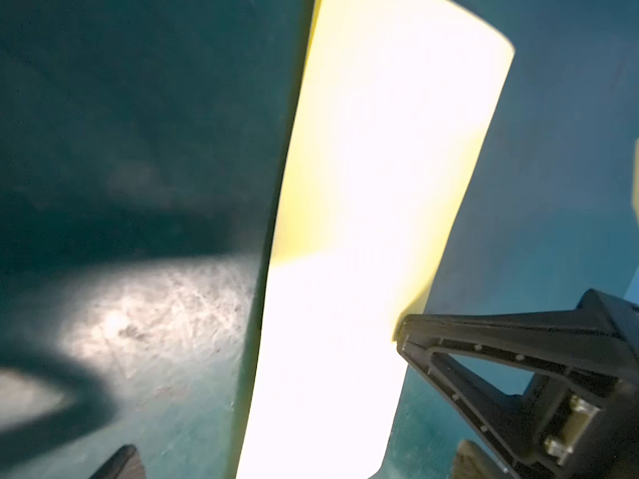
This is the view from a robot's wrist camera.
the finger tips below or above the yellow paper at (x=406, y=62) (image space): Below.
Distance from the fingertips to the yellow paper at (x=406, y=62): 0.113 m.
